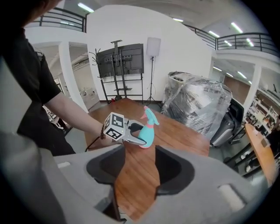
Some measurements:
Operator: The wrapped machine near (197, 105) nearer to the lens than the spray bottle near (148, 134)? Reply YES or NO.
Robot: NO
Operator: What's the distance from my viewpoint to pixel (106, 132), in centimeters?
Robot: 21.5 cm
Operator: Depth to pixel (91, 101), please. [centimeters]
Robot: 255.1 cm
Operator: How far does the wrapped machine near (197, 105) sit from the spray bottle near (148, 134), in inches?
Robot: 18.4 in
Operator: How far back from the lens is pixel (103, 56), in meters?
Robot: 1.146 m
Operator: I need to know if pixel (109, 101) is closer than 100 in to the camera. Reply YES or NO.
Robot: YES
